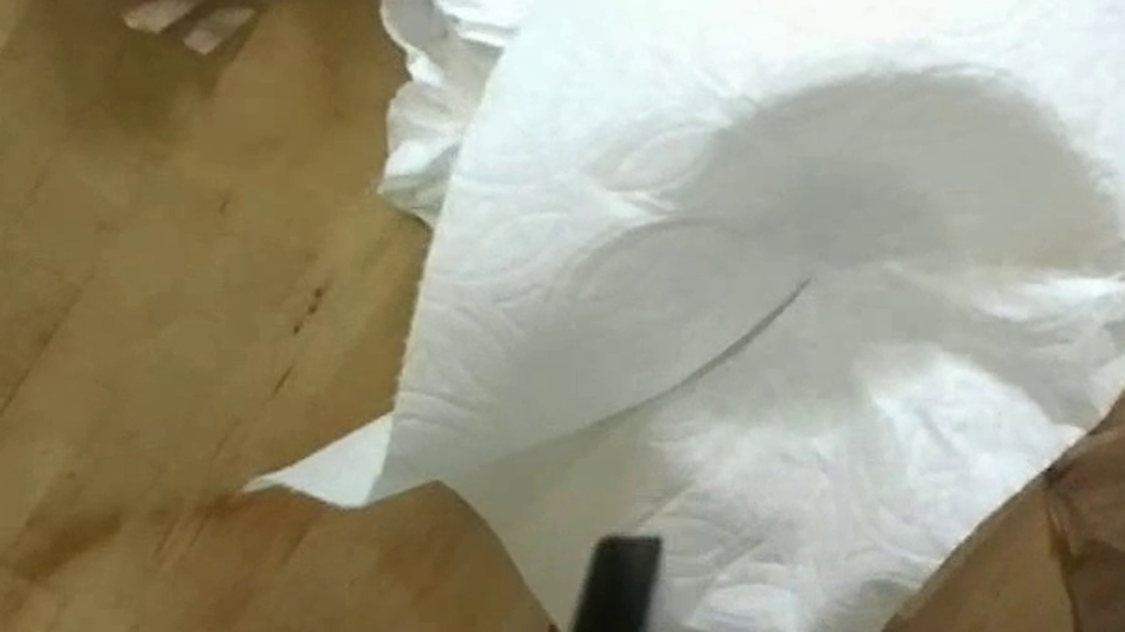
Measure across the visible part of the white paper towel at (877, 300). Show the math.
Real size ≈ 15.9 cm
Edge pixels: (484, 93), (1100, 417)
Size in the image = √((1100 − 484)² + (417 − 93)²) = 696 px
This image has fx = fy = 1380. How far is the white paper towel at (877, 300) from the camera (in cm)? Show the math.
Distance = focal length × real size ÷ size in the image = 1380 × 15.9 ÷ 696 = 31.5 cm
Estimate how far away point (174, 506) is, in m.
0.439
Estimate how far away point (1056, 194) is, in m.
0.308
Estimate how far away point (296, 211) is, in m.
0.399
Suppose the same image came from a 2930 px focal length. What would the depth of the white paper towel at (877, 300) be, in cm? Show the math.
Distance = focal length × real size ÷ size in the image = 2930 × 15.9 ÷ 696 = 66.9 cm
